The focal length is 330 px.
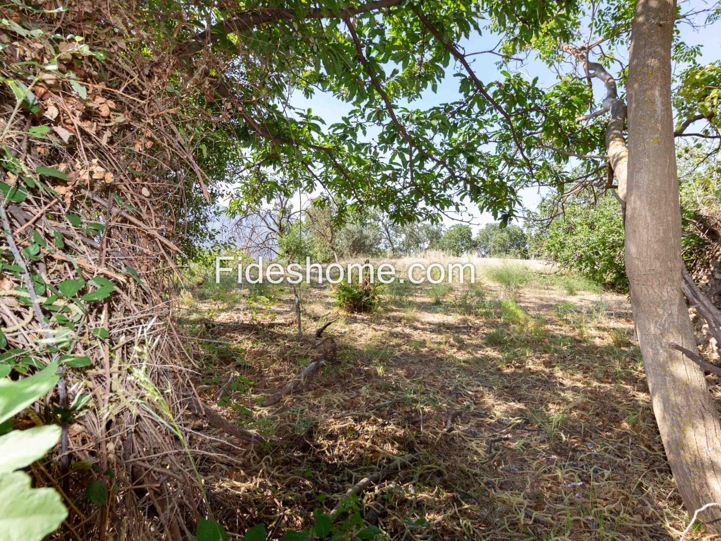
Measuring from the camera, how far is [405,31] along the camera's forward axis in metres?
2.61

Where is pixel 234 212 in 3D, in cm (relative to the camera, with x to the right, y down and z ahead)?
(-124, -57, 320)

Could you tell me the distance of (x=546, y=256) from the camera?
30.0 ft

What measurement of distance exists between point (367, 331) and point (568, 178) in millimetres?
2853

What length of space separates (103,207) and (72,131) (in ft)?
0.60

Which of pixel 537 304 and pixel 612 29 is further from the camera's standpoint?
pixel 537 304

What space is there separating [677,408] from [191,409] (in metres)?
2.32

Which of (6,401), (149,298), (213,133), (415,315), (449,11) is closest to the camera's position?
(6,401)

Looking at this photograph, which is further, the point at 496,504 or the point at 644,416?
the point at 644,416

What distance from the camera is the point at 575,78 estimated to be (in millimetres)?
3488

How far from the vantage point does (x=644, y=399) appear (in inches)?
104

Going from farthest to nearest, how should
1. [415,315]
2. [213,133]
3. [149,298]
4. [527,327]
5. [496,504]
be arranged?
[415,315] > [527,327] > [496,504] > [213,133] > [149,298]

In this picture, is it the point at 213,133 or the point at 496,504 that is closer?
the point at 213,133

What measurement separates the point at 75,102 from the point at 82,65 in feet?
0.42

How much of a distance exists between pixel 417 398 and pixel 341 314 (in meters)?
2.66

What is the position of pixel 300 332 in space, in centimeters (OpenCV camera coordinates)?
(-71, 73, 389)

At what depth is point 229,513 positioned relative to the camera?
135 cm

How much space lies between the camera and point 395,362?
3389 millimetres

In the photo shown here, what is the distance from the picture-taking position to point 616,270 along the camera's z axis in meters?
6.41

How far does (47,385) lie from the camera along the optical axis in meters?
0.21

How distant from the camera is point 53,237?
722mm

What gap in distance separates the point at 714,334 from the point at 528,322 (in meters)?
2.81

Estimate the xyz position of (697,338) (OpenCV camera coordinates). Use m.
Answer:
(3.64, 0.74, 3.53)
